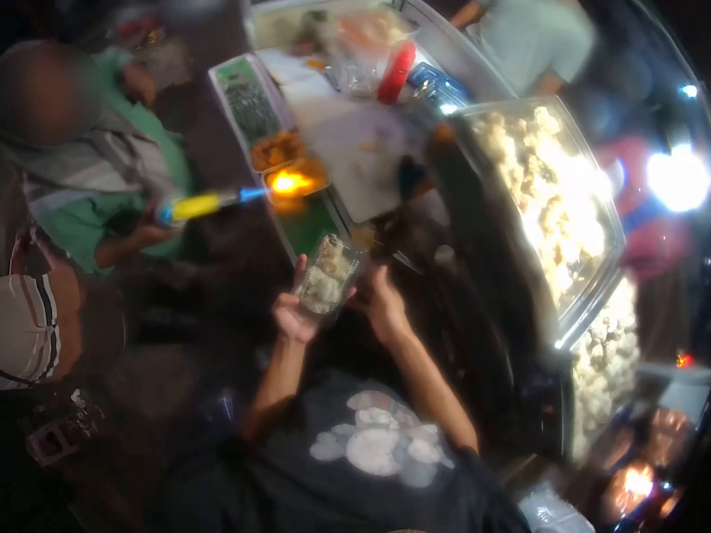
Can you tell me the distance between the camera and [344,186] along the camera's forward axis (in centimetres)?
64.1

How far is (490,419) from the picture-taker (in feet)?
1.975

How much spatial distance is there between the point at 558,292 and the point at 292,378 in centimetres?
54.7

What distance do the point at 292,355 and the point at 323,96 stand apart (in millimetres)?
676

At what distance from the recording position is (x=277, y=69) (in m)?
0.662

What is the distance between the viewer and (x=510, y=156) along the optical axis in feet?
1.337

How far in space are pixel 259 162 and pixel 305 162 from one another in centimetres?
11.5

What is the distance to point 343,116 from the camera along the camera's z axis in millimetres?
668

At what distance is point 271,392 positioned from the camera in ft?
1.511

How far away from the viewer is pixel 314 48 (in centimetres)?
63.2

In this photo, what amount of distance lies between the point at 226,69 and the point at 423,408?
3.524 feet

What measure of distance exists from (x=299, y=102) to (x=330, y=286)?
1.745ft

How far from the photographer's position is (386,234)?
2.089ft

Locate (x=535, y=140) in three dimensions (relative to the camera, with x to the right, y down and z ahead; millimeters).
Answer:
(415, -276, 466)

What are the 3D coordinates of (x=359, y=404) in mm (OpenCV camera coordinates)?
(11, 214, 385)

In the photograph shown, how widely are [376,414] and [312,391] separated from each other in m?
0.118

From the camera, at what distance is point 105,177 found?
1.255 ft

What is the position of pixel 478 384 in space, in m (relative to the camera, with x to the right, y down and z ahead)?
(0.326, 0.301, 0.608)
